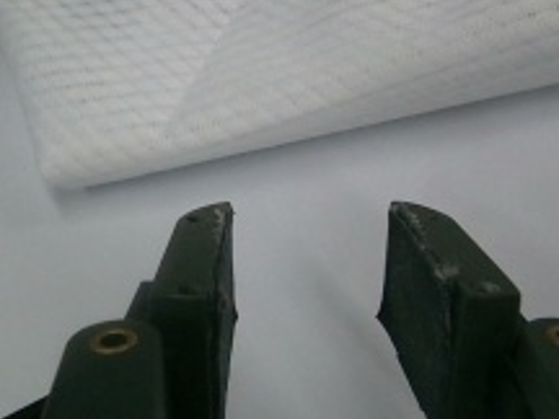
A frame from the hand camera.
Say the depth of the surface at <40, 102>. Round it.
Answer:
8 in
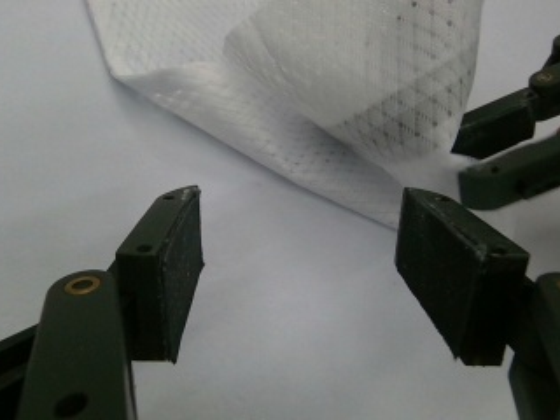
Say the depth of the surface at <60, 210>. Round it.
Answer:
6 in
